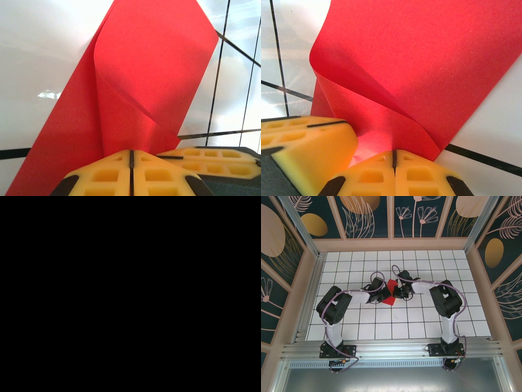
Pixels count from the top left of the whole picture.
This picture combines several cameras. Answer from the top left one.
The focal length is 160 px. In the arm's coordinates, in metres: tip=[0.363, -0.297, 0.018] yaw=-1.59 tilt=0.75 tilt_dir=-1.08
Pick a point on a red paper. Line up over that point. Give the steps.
Red paper: pixel (155, 61)
Where the gripper would land: (123, 152)
Gap right in the picture ≈ 0.025 m
Gap up in the picture ≈ 0.057 m
Picture right, in the arm's axes = (cos(yaw), sin(yaw)) = (cos(-1.59), sin(-1.59)) = (-0.019, -1.000)
Picture up, in the arm's axes = (-sin(yaw), cos(yaw)) = (1.000, -0.019)
Move = gap right × picture right + gap up × picture up = 0.025 × (-0.019, -1.000) + 0.057 × (1.000, -0.019) = (0.057, -0.026) m
Goal = tip + move = (0.363, -0.297) + (0.057, -0.026) = (0.420, -0.323) m
Distance to move = √(0.057² + (-0.026)²) = 0.063 m
Lined up to begin with (within 0.02 m)? 0.063 ≥ 0.02, so no
